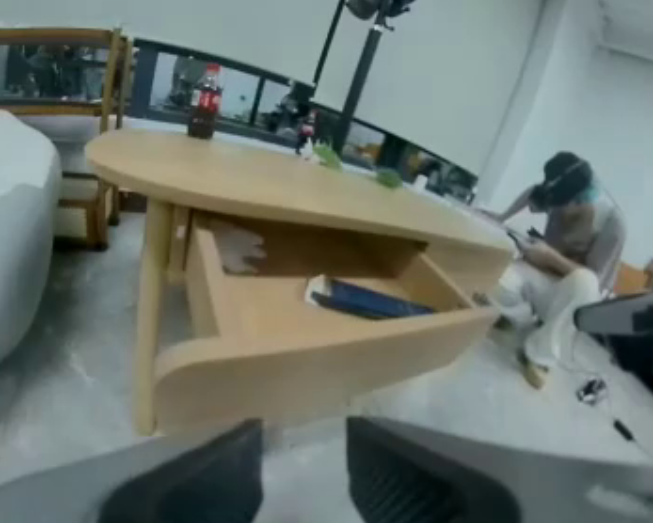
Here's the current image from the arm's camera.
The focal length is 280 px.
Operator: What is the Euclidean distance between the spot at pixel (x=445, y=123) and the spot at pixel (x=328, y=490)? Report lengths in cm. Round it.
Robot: Approx. 222 centimetres.
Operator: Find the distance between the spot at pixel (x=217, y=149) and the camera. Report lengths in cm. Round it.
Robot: Approx. 48 centimetres.
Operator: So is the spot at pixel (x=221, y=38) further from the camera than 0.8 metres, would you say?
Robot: Yes.
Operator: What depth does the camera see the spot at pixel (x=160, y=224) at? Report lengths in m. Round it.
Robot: Approx. 0.29 metres.
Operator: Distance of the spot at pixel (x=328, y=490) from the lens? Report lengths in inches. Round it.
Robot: Approx. 17 inches.
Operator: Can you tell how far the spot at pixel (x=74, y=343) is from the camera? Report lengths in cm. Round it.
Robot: Approx. 47 centimetres.
